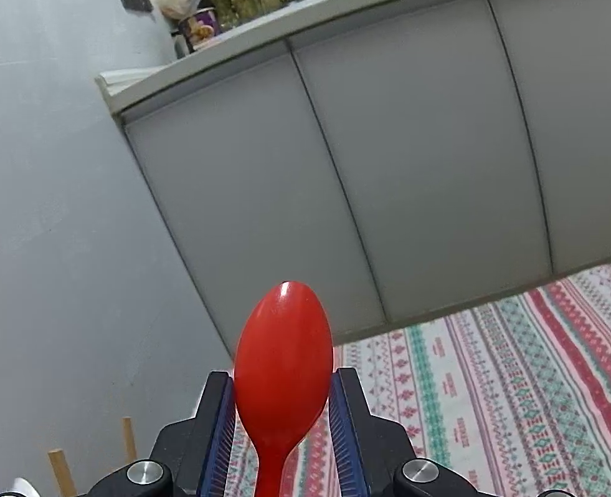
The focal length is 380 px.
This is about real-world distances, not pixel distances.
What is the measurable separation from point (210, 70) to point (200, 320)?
1.837 ft

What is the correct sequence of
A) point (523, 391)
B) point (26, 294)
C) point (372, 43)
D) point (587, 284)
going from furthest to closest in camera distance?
point (372, 43) > point (26, 294) > point (587, 284) > point (523, 391)

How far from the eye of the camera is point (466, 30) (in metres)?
0.762

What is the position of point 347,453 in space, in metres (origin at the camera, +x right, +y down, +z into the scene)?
(0.010, 0.045, 0.086)

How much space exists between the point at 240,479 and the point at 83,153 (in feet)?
2.132

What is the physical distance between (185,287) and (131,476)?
0.914 m

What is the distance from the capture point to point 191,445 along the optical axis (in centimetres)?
8.2

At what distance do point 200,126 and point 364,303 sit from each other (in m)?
0.551

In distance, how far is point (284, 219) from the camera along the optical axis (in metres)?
0.950

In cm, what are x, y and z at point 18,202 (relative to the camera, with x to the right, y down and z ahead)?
(-43.8, -7.3, 55.2)

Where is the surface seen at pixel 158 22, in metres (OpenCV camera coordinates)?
(-0.465, -0.734, 1.195)

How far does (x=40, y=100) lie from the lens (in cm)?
63.9

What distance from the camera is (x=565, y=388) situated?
1.073ft

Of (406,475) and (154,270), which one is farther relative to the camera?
(154,270)

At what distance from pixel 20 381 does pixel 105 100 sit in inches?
24.68

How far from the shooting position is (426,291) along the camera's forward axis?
3.252 feet

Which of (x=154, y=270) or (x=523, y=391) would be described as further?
(x=154, y=270)

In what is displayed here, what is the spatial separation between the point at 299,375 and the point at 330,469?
30.6 cm

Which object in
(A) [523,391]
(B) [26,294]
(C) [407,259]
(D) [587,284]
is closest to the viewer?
(A) [523,391]

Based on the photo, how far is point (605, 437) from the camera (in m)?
0.261

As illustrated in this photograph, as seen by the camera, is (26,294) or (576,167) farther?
(576,167)

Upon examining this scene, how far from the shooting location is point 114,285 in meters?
0.723

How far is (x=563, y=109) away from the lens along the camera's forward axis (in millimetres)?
797
